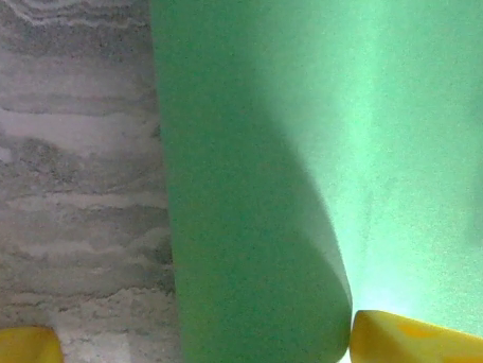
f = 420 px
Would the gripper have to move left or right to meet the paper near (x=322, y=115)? right
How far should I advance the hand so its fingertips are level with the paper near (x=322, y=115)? 0.6 cm
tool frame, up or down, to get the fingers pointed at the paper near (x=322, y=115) up
